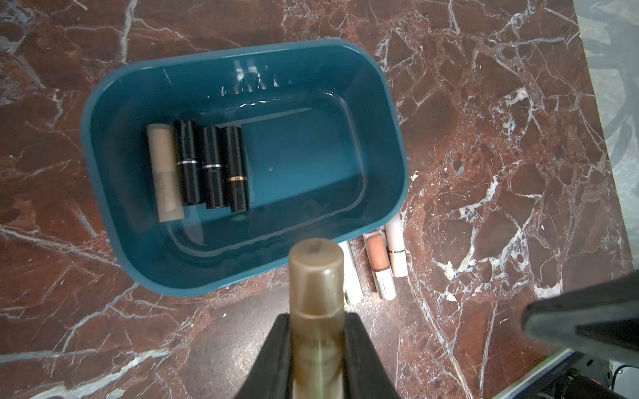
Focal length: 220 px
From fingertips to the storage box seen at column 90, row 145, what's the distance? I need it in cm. 18.9
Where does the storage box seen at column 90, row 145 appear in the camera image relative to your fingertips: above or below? above
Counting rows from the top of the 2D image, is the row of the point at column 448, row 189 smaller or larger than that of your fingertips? smaller
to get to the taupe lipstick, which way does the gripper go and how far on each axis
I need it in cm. left 0.1, then up 3.6, then back 1.0
